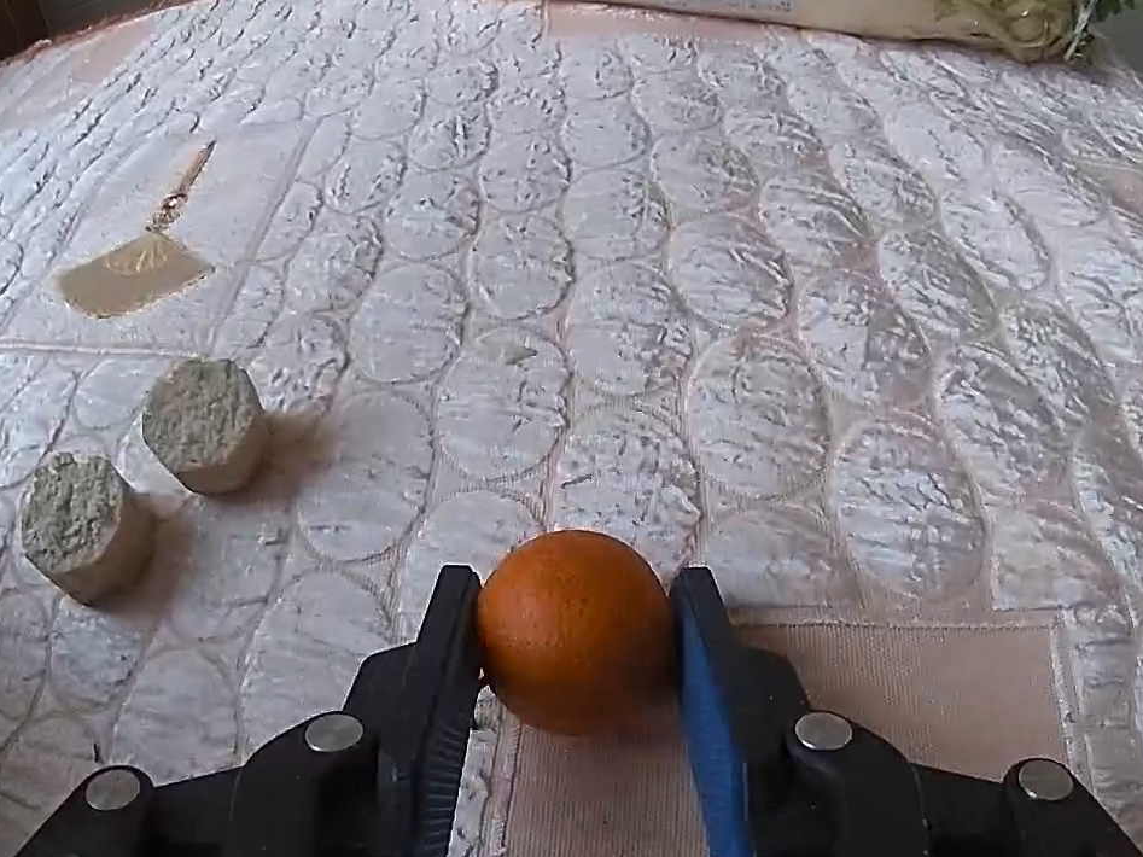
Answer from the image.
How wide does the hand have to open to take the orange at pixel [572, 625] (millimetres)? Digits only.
29
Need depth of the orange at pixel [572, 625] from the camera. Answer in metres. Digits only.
0.100
